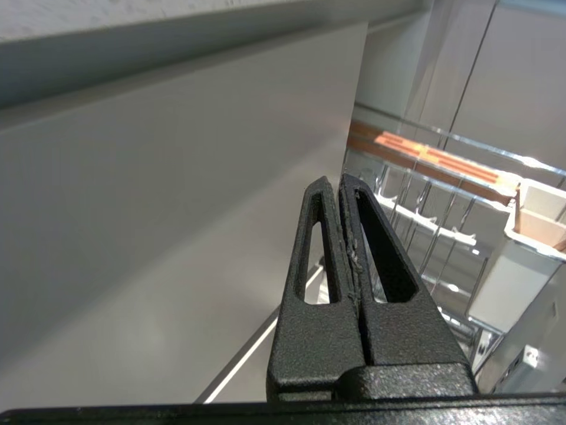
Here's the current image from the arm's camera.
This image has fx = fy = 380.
Depth ordering question: the spot at pixel [61, 334] in front of the spot at pixel [234, 381] relative to the camera? Return a boolean. True
Tell me how far into the scene the spot at pixel [167, 305] sits, measured from the camera. Report lengths in cm. About 29.0 centimeters.
How far off is the spot at pixel [234, 381] from the spot at pixel [61, 334]? Report lengths in cm. About 28.2 centimeters.
What's the straight distance from the spot at pixel [247, 333] over to the spot at pixel [95, 150]? Report lengths in cm. About 30.0 centimeters.
Please determine whether the spot at pixel [95, 150] is closer to the camera than the spot at pixel [247, 333]. Return a boolean. True
